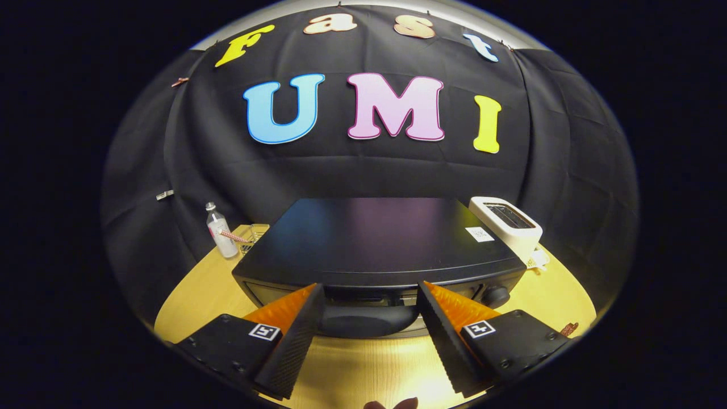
real distance the spot at pixel (x=285, y=196) to the spot at pixel (x=483, y=206): 655 mm
Distance (the spot at pixel (x=414, y=105), the spot at pixel (x=280, y=122)): 479 mm
estimated depth of the spot at pixel (x=280, y=122): 536 mm
